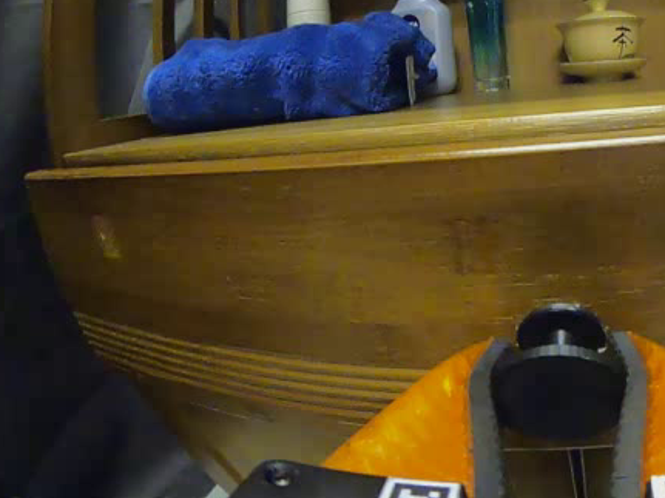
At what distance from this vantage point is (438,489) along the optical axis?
0.263 feet

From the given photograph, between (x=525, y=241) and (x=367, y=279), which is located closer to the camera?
(x=525, y=241)

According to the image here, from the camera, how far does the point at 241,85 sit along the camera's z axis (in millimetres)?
279

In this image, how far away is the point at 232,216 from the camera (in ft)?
0.607

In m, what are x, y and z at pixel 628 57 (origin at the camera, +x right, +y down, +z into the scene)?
(0.263, -0.199, 0.360)

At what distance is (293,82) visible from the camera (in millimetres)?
269

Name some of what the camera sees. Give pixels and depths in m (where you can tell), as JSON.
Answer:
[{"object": "blue-capped white bottle", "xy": [425, 19]}, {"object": "small lidded cup", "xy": [602, 34], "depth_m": 0.357}, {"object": "rolled blue towel", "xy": [286, 71], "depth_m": 0.268}, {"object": "teal bottle", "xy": [486, 22], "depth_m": 0.408}, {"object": "tabletop", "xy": [641, 104]}]

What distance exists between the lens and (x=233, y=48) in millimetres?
283

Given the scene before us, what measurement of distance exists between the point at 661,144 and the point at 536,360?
0.077 meters

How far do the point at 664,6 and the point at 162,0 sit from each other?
0.491 metres

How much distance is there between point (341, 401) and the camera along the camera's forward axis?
19.5 cm

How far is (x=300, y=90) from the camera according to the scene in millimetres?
269

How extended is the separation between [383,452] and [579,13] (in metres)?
0.509

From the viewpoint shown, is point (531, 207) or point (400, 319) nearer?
point (531, 207)

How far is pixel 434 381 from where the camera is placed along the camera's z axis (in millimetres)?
127

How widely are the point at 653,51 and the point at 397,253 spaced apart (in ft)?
1.440

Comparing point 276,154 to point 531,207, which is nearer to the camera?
point 531,207

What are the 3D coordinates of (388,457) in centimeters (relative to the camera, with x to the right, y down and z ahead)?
(0.6, 5.1, 9.8)
